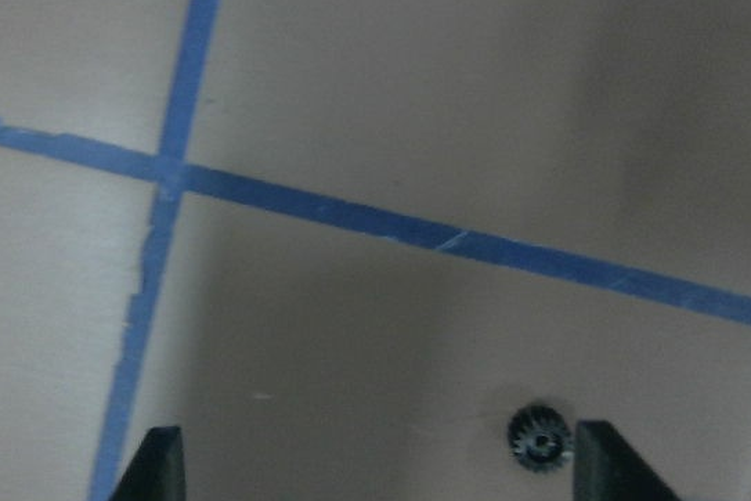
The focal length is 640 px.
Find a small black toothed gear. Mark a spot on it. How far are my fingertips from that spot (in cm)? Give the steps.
Where the fingertips would meet: pixel (374, 437), depth ≈ 16.0 cm
Small black toothed gear: pixel (540, 439), depth ≈ 23.8 cm
Ahead = object depth - fingertip depth = 23.8 - 16.0 = 7.8 cm
Right of the fingertips ≈ 6.7 cm
Down from the fingertips ≈ 2.8 cm
Total distance = sqrt(ahead^2 + right^2 + down^2) = sqrt(7.8^2 + 6.7^2 + 2.8^2) = 10.7 cm
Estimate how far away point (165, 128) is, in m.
0.224
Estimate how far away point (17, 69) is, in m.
0.223
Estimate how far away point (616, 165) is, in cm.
22.2
